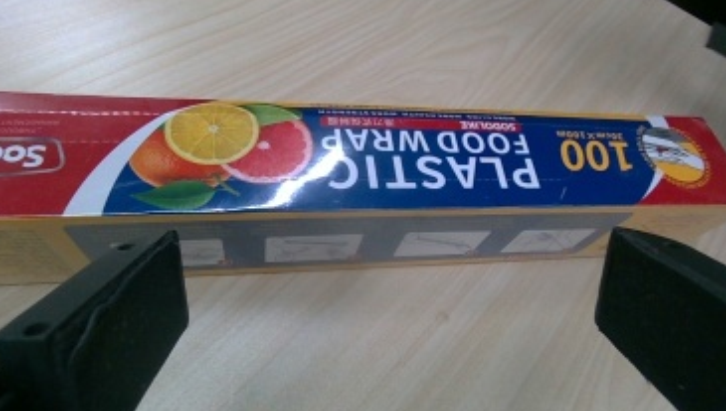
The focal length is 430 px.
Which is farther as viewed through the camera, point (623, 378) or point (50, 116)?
point (623, 378)

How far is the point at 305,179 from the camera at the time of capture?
14.9 centimetres

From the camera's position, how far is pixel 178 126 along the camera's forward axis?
148 mm

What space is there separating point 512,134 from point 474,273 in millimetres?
68

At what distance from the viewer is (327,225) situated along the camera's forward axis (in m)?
0.15

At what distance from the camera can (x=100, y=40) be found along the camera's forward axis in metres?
0.24

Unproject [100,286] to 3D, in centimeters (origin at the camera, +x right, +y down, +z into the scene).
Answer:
(-4.0, 1.3, 6.4)

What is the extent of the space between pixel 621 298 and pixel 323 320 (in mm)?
119

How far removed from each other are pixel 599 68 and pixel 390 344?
10.72 inches

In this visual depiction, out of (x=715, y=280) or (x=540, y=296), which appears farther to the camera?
(x=540, y=296)

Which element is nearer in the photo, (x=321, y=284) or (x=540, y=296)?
(x=321, y=284)

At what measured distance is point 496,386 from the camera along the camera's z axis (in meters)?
0.18

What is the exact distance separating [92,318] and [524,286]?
0.19 meters

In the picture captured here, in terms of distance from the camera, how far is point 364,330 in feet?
0.59

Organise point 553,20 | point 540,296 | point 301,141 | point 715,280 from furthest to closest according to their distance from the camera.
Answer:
point 553,20
point 540,296
point 301,141
point 715,280

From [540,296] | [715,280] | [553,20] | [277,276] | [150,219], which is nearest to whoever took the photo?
[715,280]

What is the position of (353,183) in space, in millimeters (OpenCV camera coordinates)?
(-4, -8, 153)

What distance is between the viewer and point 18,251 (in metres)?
0.14

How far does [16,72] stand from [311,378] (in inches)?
8.31

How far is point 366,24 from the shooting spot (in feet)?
0.97

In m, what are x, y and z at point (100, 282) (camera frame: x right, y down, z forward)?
(-0.041, 0.012, 0.065)

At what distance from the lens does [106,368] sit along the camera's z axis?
2.43 inches

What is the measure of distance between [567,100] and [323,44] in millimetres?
168
